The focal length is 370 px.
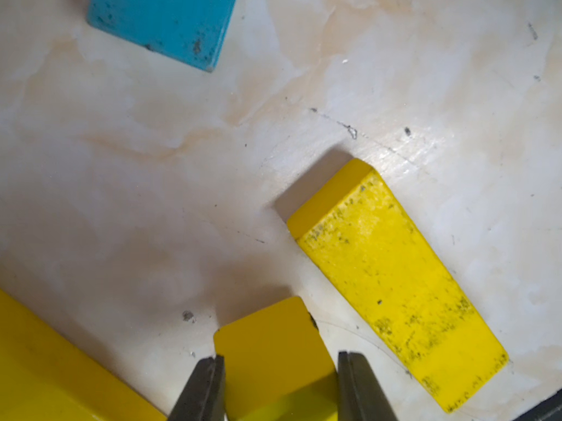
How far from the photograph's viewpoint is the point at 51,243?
0.342ft

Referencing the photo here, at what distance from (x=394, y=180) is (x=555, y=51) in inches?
2.65

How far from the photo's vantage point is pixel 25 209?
0.100 metres

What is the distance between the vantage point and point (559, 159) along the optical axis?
134mm

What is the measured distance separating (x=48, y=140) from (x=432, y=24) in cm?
11.4

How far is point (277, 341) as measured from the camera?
106 millimetres

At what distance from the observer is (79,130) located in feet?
0.316

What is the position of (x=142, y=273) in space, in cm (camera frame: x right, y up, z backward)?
(-4.2, -1.7, -11.3)

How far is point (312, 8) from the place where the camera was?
3.89 inches

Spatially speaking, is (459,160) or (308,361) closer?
(308,361)

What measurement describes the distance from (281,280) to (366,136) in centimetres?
5.2

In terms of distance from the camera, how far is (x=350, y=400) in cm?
8.1

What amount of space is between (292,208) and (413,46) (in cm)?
6.0

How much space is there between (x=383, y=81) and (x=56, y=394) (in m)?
0.125

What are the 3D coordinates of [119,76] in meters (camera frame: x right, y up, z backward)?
(-0.043, 0.034, -0.094)

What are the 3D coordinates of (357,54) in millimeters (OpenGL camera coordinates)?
(23, 44, -106)

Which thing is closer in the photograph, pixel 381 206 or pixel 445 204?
pixel 381 206

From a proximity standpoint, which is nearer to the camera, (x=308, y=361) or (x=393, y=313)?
(x=308, y=361)

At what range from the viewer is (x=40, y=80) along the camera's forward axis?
9.0 cm

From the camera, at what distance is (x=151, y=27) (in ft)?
0.259
